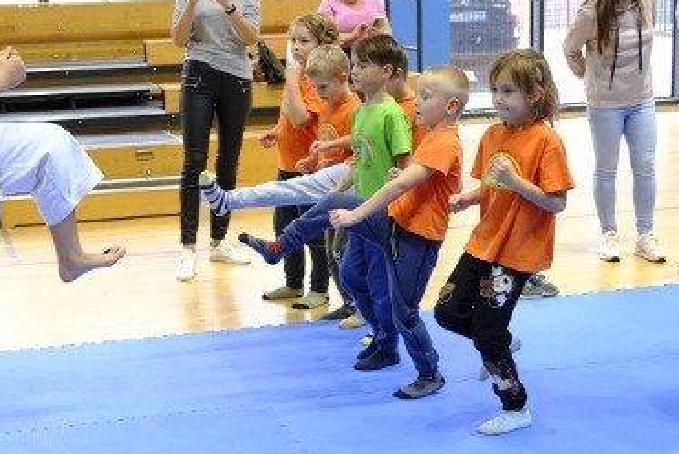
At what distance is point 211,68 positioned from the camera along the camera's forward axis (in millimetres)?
5740

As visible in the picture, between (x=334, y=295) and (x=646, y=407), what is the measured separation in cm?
183

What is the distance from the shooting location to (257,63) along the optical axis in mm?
8456

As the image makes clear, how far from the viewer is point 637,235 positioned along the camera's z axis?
20.8 ft

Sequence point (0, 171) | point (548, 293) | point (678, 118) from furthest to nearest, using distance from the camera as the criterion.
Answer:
1. point (678, 118)
2. point (548, 293)
3. point (0, 171)

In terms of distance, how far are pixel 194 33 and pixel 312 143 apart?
122 centimetres

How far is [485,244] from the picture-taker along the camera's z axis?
3.73 meters

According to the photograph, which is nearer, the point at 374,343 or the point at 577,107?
the point at 374,343

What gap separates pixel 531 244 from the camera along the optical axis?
12.1ft

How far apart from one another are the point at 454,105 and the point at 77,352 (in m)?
1.83

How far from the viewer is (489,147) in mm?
3810

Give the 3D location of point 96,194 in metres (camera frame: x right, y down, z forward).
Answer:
(-1.43, -0.19, 7.32)

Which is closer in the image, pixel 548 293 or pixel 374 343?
pixel 374 343

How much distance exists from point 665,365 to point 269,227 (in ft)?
9.77

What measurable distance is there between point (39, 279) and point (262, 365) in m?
1.92

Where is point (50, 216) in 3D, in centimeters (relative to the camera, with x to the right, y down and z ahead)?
(-87, -3, 373)

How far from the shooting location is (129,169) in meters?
7.75

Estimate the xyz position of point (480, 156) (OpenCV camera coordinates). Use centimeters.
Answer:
(44, -22, 389)

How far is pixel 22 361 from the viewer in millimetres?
4644

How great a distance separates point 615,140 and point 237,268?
1.91 m

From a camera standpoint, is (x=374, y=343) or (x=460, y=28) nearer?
(x=374, y=343)

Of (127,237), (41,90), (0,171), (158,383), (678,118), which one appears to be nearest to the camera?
(0,171)

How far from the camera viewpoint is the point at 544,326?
4904 mm
